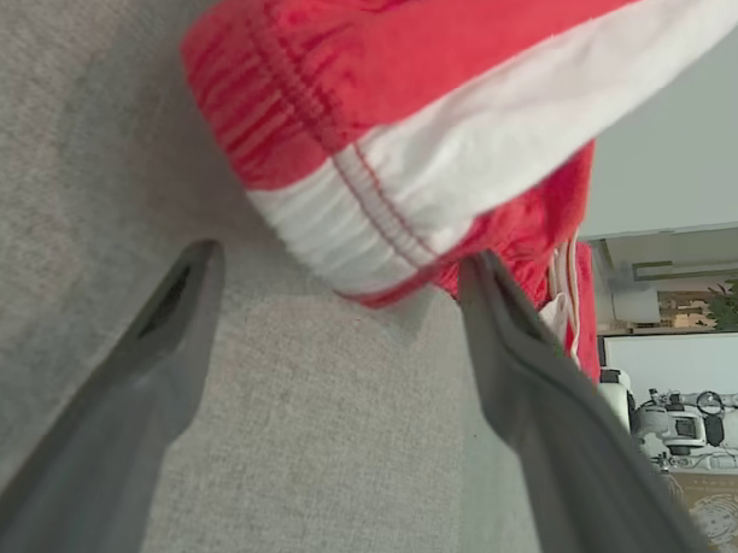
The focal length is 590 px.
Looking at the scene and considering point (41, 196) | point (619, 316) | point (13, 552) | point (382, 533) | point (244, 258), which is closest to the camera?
point (13, 552)

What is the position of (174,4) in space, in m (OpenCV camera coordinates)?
(-0.042, -0.060, 0.122)

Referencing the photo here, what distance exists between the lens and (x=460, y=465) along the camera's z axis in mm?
305

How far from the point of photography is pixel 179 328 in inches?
3.21

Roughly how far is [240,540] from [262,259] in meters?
0.069

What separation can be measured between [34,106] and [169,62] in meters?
0.035

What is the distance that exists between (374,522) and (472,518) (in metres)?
0.125

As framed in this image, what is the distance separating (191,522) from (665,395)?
3516 mm

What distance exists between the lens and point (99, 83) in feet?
0.342

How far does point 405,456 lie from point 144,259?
0.157 meters

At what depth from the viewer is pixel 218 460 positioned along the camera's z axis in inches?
5.46

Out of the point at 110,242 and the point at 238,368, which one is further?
the point at 238,368

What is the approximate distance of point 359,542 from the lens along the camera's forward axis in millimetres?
206

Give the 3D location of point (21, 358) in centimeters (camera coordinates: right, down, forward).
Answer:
(-5.7, 1.4, 9.3)

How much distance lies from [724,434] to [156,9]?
139.68 inches

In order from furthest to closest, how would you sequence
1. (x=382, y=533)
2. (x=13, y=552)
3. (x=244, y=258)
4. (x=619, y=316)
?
(x=619, y=316)
(x=382, y=533)
(x=244, y=258)
(x=13, y=552)

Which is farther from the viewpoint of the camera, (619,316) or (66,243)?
(619,316)

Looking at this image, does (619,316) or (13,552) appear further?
(619,316)

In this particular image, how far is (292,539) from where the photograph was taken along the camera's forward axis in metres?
0.167

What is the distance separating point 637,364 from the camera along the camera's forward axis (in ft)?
11.957

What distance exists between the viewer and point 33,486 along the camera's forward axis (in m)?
0.060

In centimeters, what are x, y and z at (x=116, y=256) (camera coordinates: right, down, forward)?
(-4.8, -0.4, 10.9)

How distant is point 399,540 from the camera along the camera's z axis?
9.33 inches
